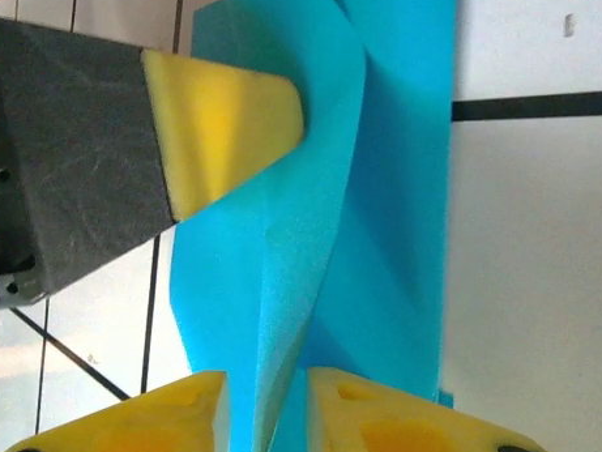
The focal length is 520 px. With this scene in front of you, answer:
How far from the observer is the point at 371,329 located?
0.373 ft

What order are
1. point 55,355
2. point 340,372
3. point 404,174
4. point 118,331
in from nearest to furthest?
point 340,372 < point 404,174 < point 118,331 < point 55,355

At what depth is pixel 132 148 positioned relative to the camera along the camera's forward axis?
0.099m

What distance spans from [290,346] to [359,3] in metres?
0.078

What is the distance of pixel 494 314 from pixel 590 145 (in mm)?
33

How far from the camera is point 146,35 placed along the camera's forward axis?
0.188 meters

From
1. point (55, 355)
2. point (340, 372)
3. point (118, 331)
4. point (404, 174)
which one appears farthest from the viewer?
point (55, 355)

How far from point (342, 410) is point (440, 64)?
0.067 meters

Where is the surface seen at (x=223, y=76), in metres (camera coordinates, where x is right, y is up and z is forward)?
(-0.016, 0.031, 0.105)

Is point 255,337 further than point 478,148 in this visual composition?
Yes

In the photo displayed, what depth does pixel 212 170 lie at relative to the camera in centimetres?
10.5

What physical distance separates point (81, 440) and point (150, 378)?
0.116 m

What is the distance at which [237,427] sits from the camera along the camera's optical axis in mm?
143

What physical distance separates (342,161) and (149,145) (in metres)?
0.041

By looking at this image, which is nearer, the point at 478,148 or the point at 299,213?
the point at 478,148

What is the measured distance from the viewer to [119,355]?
193 mm

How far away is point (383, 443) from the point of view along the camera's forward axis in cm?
7.4

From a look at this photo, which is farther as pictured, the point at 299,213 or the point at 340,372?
the point at 299,213

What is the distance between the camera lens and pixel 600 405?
0.277 ft

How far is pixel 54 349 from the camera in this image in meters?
0.240

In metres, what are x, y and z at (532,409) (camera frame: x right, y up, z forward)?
(0.039, -0.031, 0.091)

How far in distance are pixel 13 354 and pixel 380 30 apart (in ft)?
0.902

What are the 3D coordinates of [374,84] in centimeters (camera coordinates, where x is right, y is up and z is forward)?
(1.6, 3.1, 11.2)
